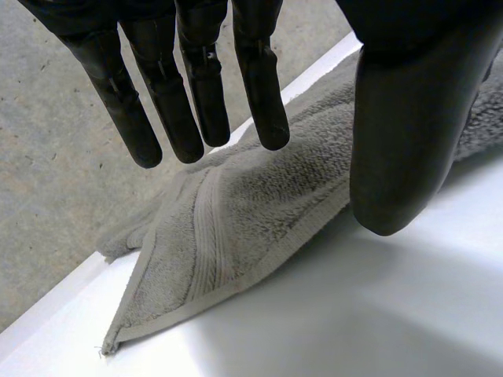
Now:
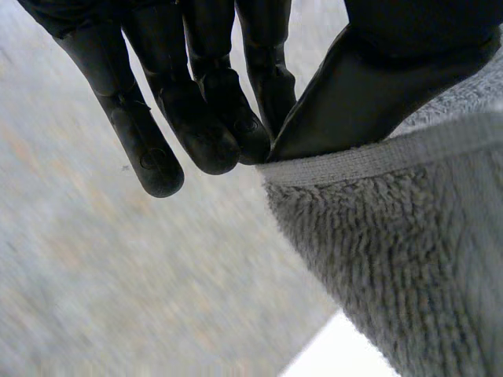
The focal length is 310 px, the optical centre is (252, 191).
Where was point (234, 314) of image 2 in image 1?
[60, 160]
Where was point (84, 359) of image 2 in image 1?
out of view
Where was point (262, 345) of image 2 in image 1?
[99, 197]
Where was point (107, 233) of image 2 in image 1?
out of view
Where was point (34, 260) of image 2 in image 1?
out of view
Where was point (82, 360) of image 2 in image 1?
out of view
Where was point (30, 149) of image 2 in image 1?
out of view
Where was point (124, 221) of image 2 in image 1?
out of view
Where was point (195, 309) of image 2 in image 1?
[3, 151]
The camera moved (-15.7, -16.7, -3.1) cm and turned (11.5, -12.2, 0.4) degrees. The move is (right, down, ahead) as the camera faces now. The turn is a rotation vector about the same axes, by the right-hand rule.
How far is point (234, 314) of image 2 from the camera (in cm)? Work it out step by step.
Same point in image 1: (60, 160)
Lens distortion: small
With the camera's turn undone = (60, 160) rotated by (-11.5, 12.2, -0.4) degrees = (142, 224)
Shift in x = 142 - 234 = -92 px
Pixels from centre = 142 - 252 = -110 px
Depth = (focal length * move right - pixels from centre * move ahead) / shift = (310 * (-15.7) - (-110) * (-3.1)) / (-92) = (-4867 - 341) / (-92) = -5208 / (-92) = 56.6 cm
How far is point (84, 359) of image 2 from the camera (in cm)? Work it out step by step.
Same point in image 1: out of view, so can't triangulate
Depth ≈ 48.0 cm
